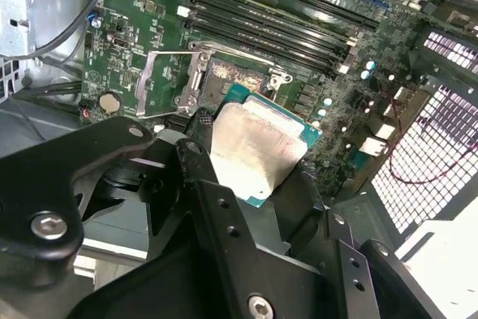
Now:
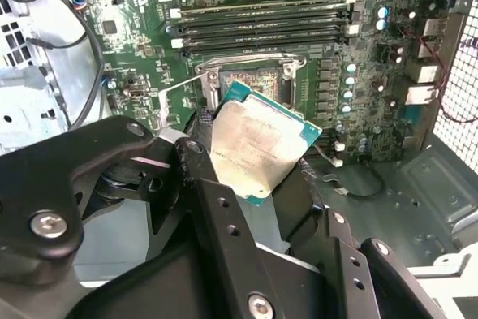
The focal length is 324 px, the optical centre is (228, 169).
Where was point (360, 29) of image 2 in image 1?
[347, 71]
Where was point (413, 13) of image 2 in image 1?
[392, 76]
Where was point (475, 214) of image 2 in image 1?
hidden
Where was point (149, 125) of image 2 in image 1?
[120, 80]
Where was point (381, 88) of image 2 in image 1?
[343, 129]
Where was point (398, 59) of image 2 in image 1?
[367, 110]
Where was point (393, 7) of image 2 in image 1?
[379, 64]
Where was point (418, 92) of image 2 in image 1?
[372, 144]
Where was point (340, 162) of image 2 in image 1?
hidden
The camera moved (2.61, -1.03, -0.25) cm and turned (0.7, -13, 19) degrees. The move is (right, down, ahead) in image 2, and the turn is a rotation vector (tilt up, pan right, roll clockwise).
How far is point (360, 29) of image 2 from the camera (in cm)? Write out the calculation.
Same point in image 1: (347, 71)
Lens distortion: small
With the camera's turn undone = (347, 71) rotated by (-0.7, 13, -19) degrees = (393, 16)
Parallax in x = 393 - 360 = 33 px
Pixels from centre = 393 - 228 = 165 px
Depth = (focal length * move right - pixels from centre * move ahead) / parallax = (324 * 2.61 - 165 * (-0.25)) / 33 = (845.64 - (-41.25)) / 33 = 886.89 / 33 = 26.9 cm
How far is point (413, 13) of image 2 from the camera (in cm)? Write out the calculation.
Same point in image 1: (392, 76)
Lens distortion: small
With the camera's turn undone = (392, 76) rotated by (-0.7, 13, -19) degrees = (448, -1)
Parallax in x = 448 - 413 = 35 px
Pixels from centre = 448 - 228 = 220 px
Depth = (focal length * move right - pixels from centre * move ahead) / parallax = (324 * 2.61 - 220 * (-0.25)) / 35 = (845.64 - (-55)) / 35 = 900.64 / 35 = 25.7 cm
